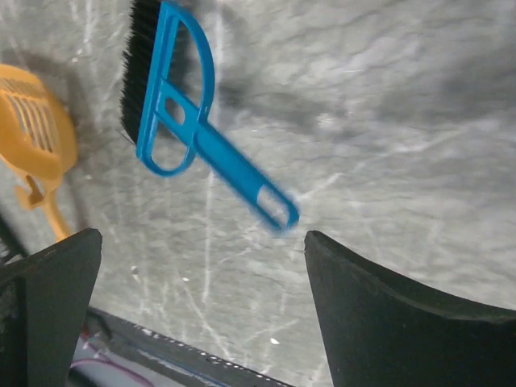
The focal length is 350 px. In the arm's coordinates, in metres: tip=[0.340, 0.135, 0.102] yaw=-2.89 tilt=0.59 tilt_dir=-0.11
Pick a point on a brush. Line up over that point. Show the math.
Brush: at (157, 16)
Spot straight below the gripper: (287, 143)
Error right in the image ~ -0.084 m
Error up in the image ~ 0.062 m
Image right, in the arm's axes = (cos(yaw), sin(yaw)) = (cos(-2.89), sin(-2.89)) = (-0.969, -0.249)
Image up, in the arm's axes = (-sin(yaw), cos(yaw)) = (0.249, -0.969)
Move = error right * image right + error up * image up = -0.084 * (-0.969, -0.249) + 0.062 * (0.249, -0.969) = (0.097, -0.039) m
New position = tip + move = (0.340, 0.135) + (0.097, -0.039) = (0.437, 0.096) m
Length of the move = sqrt(0.097**2 + (-0.039)**2) = 0.105 m
Already lined up (within 0.02 m)? 0.105 >= 0.02, so no
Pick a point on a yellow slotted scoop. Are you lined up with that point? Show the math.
Yellow slotted scoop: at (27, 124)
Spot straight below the gripper: (287, 143)
Error right in the image ~ -0.260 m
Error up in the image ~ -0.053 m, ignoring height (the point only appears above the landing spot because of the viewpoint)
Image right, in the arm's axes = (cos(yaw), sin(yaw)) = (cos(-2.89), sin(-2.89)) = (-0.969, -0.249)
Image up, in the arm's axes = (-sin(yaw), cos(yaw)) = (0.249, -0.969)
Move = error right * image right + error up * image up = -0.260 * (-0.969, -0.249) + (-0.053) * (0.249, -0.969) = (0.239, 0.116) m
New position = tip + move = (0.340, 0.135) + (0.239, 0.116) = (0.579, 0.251) m
Length of the move = sqrt(0.239**2 + 0.116**2) = 0.266 m
Lined up (within 0.02 m)? 0.266 >= 0.02, so no
